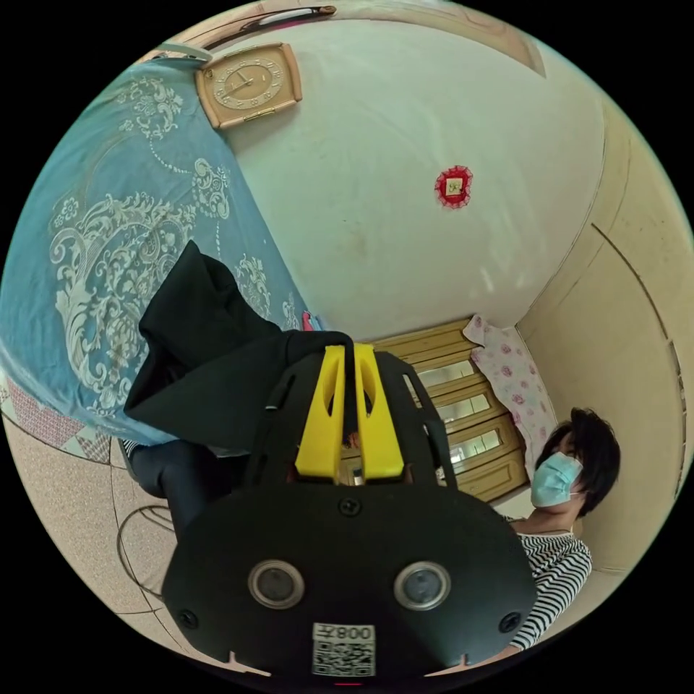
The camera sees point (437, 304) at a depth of 1.92 metres.
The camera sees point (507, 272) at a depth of 1.57 metres.
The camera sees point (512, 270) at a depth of 1.56 metres.
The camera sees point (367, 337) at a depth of 2.25 metres.
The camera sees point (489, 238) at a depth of 1.21 metres.
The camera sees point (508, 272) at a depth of 1.58 metres.
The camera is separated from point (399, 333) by 2.29 metres.
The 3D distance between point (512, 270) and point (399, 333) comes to 1.43 metres.
